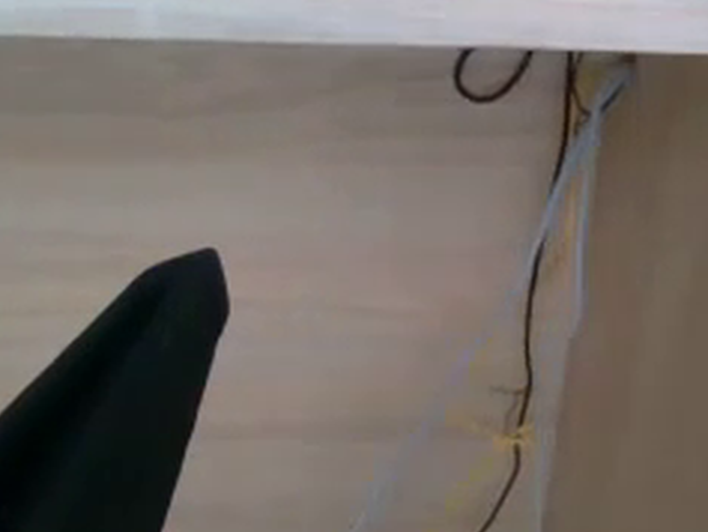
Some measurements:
I'd like the distance from the camera to pixel <333, 106>.
=> ~77.7 cm
I'd like the distance from the camera to pixel <575, 363>.
=> ~85.1 cm
I'd like the distance from the camera to pixel <321, 19>.
=> ~25.8 cm
I'd like the distance from the camera to pixel <309, 515>.
=> ~103.6 cm
I'd like the distance from the camera to pixel <595, 303>.
=> ~77.9 cm
